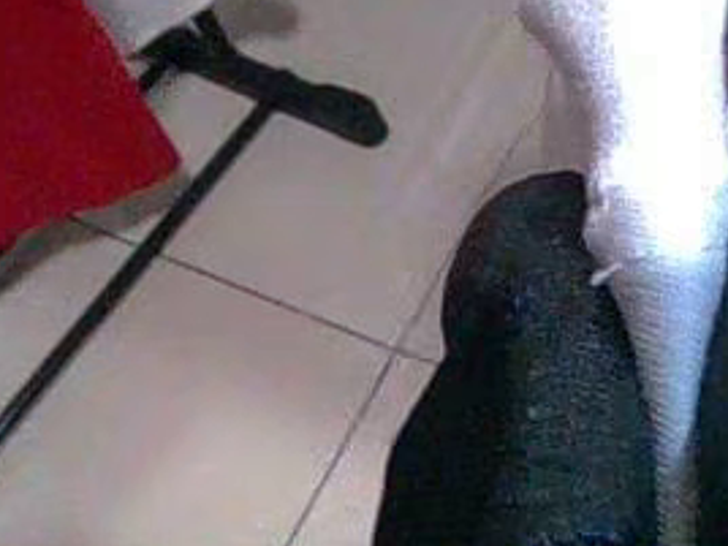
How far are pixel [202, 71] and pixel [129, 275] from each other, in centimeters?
22.8 centimeters
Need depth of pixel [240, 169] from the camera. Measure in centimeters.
108.8 centimeters
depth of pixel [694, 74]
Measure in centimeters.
7.5 centimeters
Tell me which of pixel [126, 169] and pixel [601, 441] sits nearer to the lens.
pixel [601, 441]
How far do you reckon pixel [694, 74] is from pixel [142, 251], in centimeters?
102.1 centimeters
